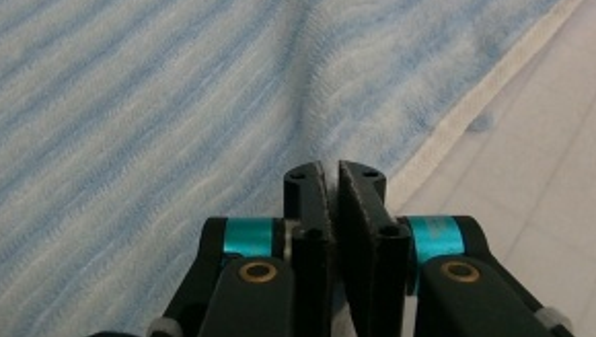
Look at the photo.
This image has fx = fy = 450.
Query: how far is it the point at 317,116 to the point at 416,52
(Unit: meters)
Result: around 0.050 metres
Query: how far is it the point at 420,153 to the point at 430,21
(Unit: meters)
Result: around 0.056 metres
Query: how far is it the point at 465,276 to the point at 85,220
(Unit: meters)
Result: around 0.096 metres
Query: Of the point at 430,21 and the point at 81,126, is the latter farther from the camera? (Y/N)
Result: N
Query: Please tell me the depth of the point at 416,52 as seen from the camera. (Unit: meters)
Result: around 0.149 metres
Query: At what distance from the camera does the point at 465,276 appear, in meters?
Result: around 0.067 metres
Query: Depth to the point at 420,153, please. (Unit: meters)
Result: around 0.128 metres
